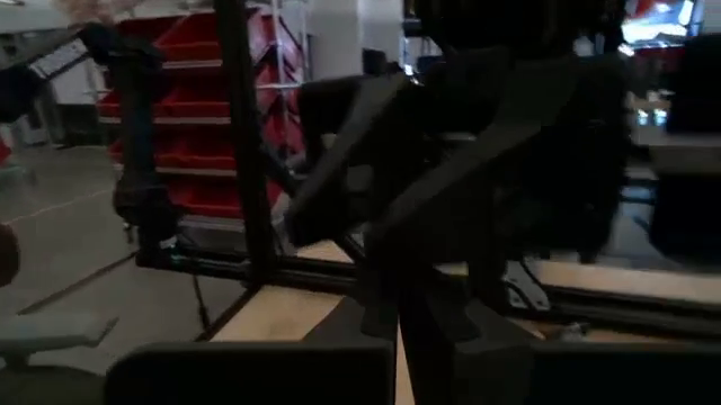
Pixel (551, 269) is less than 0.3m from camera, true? No.
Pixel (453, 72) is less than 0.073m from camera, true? No.
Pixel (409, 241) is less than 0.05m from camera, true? No.
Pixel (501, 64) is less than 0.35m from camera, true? Yes.
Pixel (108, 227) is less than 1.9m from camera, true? No.
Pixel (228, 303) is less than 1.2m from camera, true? Yes.
